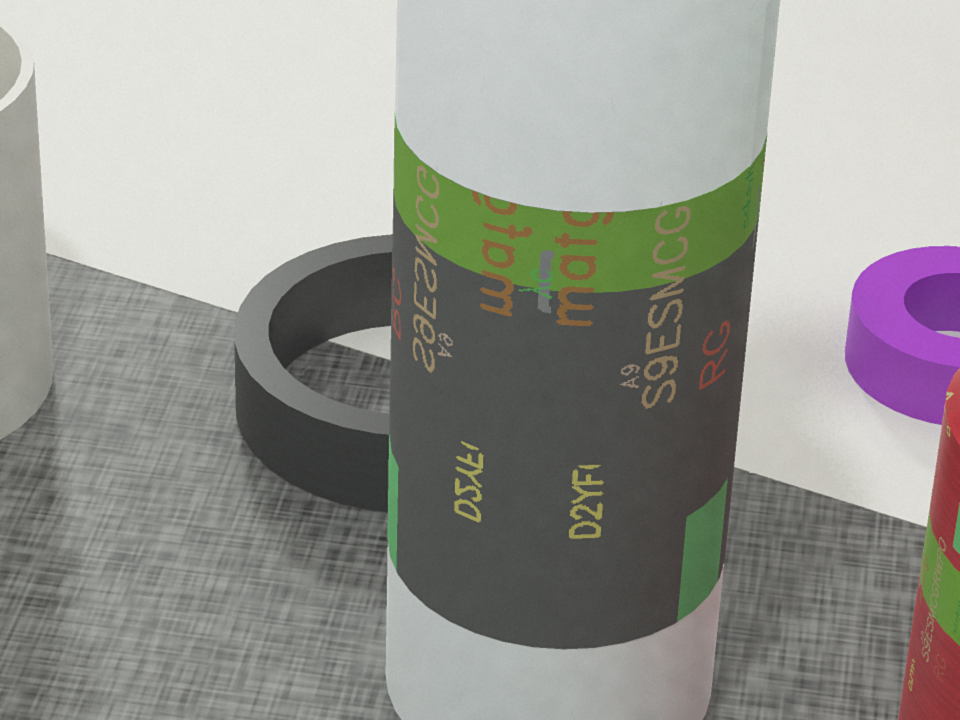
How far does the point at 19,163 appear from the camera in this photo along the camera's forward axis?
0.72m

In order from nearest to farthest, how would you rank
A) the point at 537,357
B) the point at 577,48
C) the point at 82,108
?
the point at 577,48
the point at 537,357
the point at 82,108

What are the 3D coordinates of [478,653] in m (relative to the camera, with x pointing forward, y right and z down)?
(0.632, 0.000, 0.064)

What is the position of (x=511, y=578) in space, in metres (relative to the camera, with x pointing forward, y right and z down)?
(0.617, 0.007, 0.046)

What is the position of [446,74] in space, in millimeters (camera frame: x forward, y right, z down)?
(560, -6, -55)

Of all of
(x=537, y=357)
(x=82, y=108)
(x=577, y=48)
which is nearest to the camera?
(x=577, y=48)

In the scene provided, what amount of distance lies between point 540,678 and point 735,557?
4.05 inches

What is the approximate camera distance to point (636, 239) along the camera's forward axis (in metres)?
0.57

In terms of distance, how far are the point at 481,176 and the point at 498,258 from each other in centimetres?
1.8

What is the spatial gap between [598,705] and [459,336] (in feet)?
0.32

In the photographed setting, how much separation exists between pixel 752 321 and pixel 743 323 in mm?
198

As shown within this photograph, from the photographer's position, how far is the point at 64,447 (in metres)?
0.75

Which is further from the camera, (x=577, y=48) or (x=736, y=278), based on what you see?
(x=736, y=278)

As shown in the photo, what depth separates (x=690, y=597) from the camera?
2.081 ft

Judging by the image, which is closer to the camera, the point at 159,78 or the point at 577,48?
the point at 577,48

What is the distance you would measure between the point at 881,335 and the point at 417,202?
219 mm

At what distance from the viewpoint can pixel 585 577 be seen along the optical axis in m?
0.61

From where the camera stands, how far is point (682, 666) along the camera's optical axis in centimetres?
64.5

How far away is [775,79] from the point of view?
0.92 m

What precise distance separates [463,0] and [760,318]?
274mm

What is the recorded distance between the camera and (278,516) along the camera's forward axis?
726mm

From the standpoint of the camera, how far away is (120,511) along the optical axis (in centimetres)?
72.6

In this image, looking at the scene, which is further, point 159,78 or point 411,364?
point 159,78
